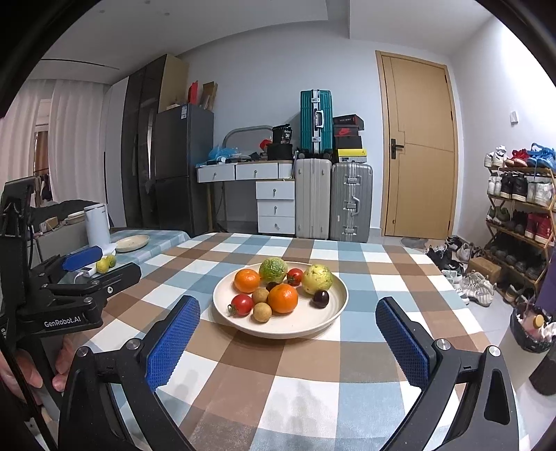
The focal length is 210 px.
What is the distance between the camera and the yellow guava? Roughly is fine.
=> 316 mm
How do the green bumpy fruit and the dark plum compare, which is closer to the camera?
=> The dark plum
open gripper how much for the yellow guava? Roughly is fine.
=> 49 mm
